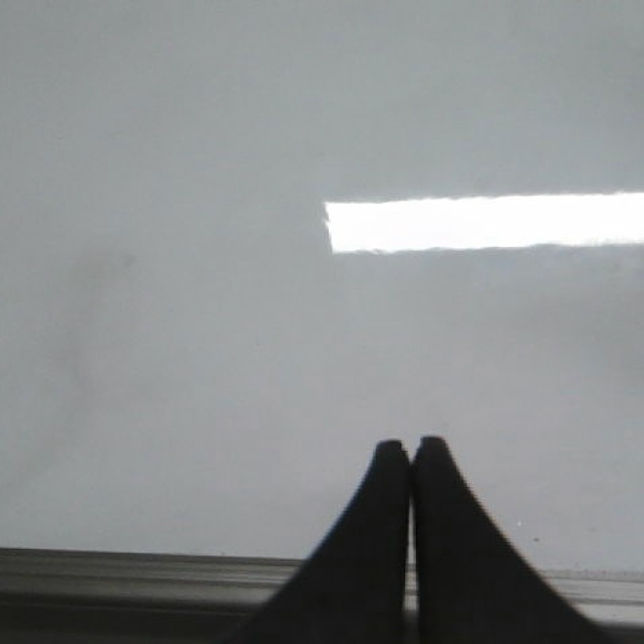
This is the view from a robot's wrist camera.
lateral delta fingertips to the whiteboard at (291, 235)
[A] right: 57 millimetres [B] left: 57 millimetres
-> B
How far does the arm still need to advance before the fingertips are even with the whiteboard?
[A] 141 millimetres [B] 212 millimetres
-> B
